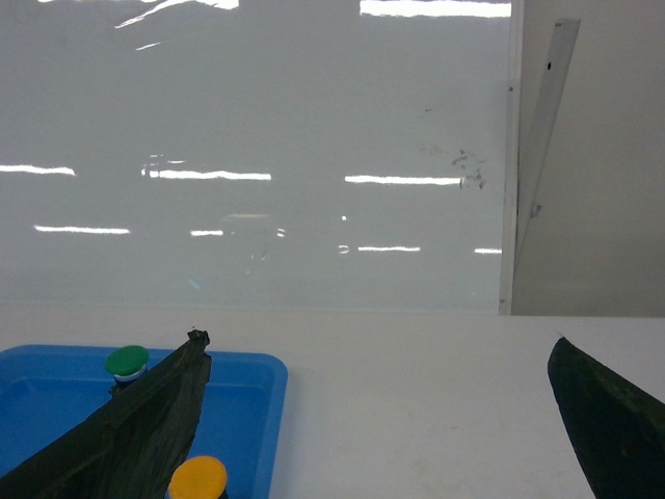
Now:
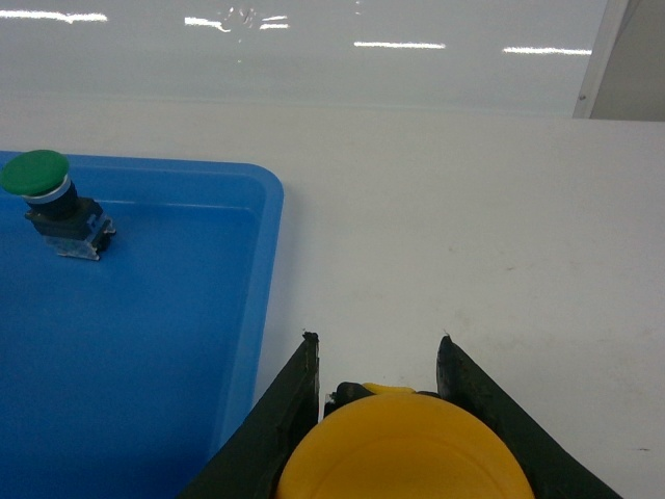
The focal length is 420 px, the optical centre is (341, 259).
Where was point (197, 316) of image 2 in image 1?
hidden
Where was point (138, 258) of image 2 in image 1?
hidden
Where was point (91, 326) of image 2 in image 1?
hidden
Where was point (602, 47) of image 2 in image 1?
[508, 268]
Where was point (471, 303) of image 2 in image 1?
[426, 454]
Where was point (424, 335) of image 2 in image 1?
[391, 479]
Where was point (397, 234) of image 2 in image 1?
[370, 403]
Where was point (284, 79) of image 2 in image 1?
[288, 292]
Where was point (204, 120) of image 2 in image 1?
[229, 321]
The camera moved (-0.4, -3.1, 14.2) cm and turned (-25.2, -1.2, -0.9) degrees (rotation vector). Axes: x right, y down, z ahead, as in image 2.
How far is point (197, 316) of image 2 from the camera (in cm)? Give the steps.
Same point in image 1: hidden, so can't triangulate
Estimated depth ≈ 28.1 cm
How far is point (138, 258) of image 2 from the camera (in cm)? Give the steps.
Same point in image 1: hidden, so can't triangulate
Estimated depth ≈ 30.8 cm
